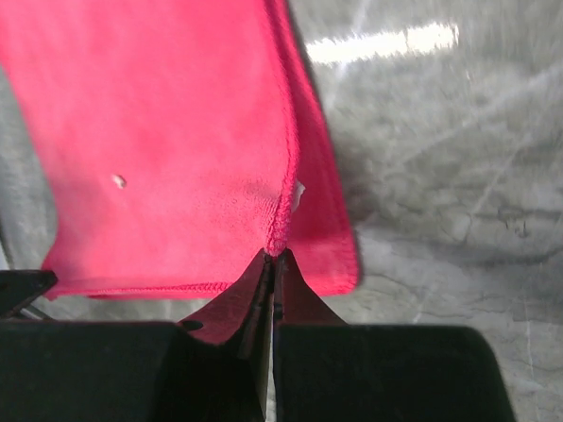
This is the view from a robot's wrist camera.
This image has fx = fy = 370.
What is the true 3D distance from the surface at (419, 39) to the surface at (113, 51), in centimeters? 18.7 cm
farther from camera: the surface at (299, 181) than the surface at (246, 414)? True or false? true
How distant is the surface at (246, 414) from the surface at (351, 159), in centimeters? 12.1 cm
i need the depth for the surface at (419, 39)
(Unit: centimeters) 13.7 cm
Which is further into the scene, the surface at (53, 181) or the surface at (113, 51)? the surface at (53, 181)
